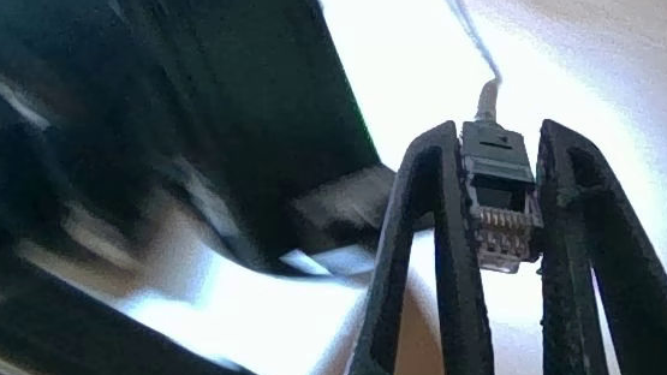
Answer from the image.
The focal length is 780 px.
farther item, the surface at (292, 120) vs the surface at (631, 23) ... The surface at (631, 23).
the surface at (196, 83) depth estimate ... 224 millimetres.
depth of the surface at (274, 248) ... 238 millimetres.
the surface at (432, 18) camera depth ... 825 millimetres.
